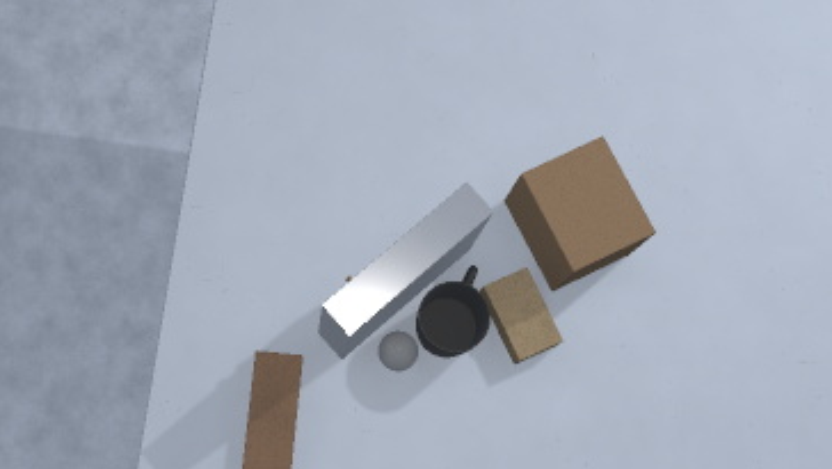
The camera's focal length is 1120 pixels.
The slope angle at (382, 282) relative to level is 1°.
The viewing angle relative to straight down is 17°.
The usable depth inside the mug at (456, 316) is 6 centimeters.
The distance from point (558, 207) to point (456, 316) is 16 centimeters.
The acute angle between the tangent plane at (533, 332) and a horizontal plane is 0°.
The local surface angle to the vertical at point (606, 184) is 90°.
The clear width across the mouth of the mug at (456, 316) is 7 centimeters.
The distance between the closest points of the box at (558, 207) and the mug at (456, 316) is 7 centimeters.
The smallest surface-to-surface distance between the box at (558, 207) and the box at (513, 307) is 2 centimeters.
